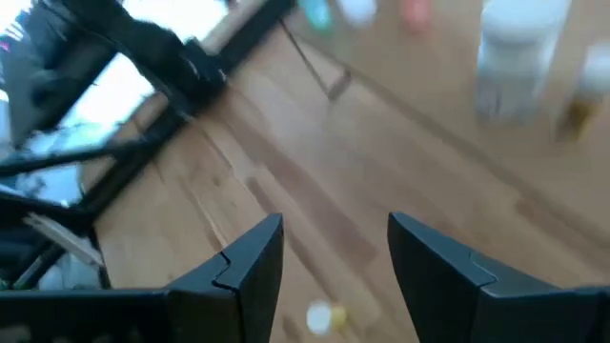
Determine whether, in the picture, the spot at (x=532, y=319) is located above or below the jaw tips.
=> below
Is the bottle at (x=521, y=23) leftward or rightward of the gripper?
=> right
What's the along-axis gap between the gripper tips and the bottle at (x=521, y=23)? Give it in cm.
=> 8.1
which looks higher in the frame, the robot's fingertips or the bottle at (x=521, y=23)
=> the bottle at (x=521, y=23)
